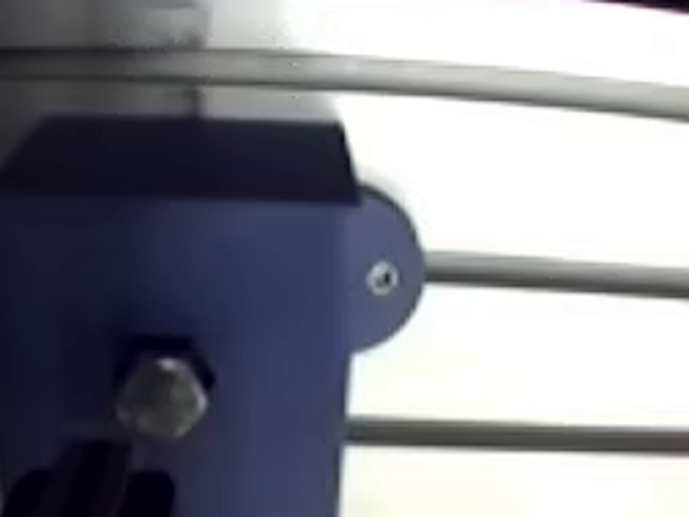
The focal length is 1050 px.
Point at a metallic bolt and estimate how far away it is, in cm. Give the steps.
Location: (162, 398)
Edges: (118, 396), (206, 396)
Size in pixels = 206 - 118 = 88 px
Real size: about 1.7 cm
Distance from the camera = focal length * real size / size in pixels = 1050 * 1.7 / 88 = 20.3 cm
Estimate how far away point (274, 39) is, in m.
0.246
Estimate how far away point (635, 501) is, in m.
0.306
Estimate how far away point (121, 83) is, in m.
0.251
